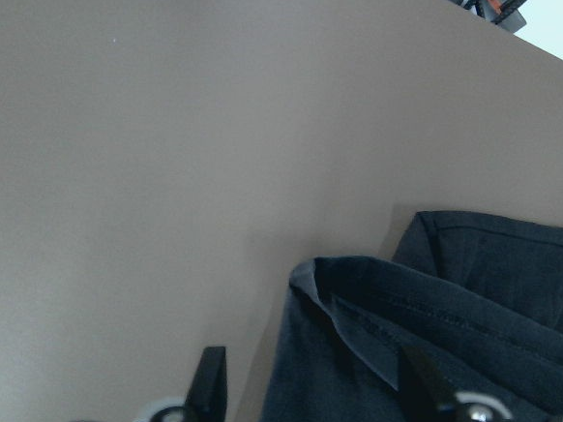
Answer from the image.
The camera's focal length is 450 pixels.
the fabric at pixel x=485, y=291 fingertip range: 16.2 centimetres
